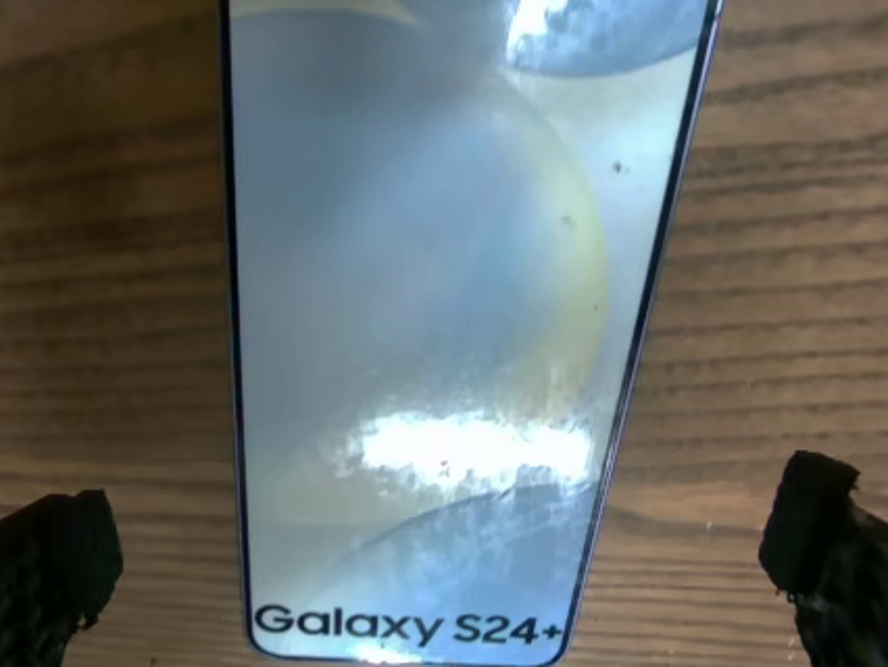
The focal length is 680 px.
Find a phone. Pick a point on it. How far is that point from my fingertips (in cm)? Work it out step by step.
Where the fingertips would meet: pixel (411, 533), depth ≈ 9.5 cm
Phone: pixel (465, 53), depth ≈ 10.3 cm
Ahead = object depth − fingertip depth = 10.3 − 9.5 = 0.8 cm
Right of the fingertips ≈ 0.8 cm
Down from the fingertips ≈ -7.0 cm
Total distance = √(ahead² + right² + down²) = √(0.8² + 0.8² + (-7.0)²) = 7.1 cm
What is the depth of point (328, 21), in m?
0.101
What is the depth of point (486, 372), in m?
0.127
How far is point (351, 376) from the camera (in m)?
0.126
